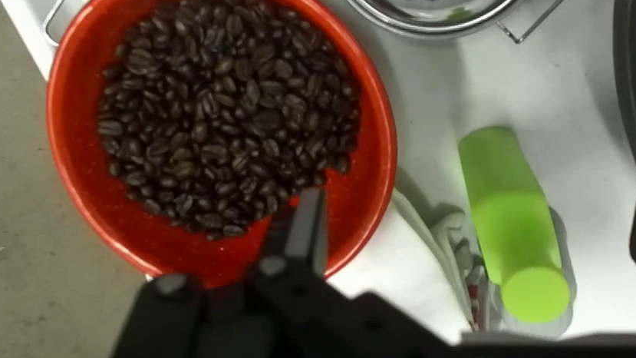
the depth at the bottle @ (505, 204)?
About 20.0 cm from the camera.

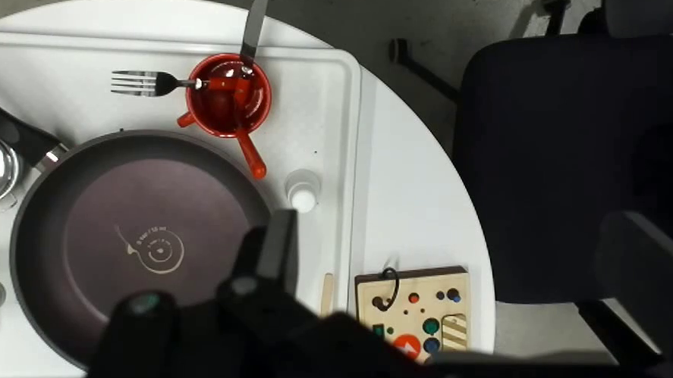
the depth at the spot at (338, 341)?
About 9.3 cm from the camera.

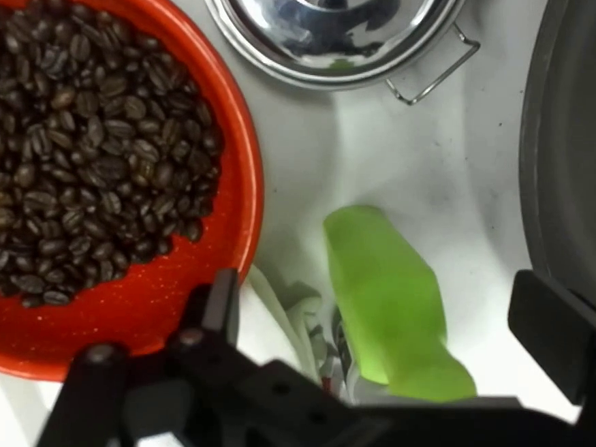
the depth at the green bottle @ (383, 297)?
About 14.7 cm from the camera.

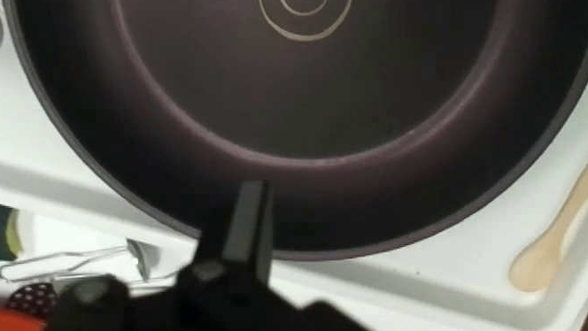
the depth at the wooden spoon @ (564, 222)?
About 43.3 cm from the camera.

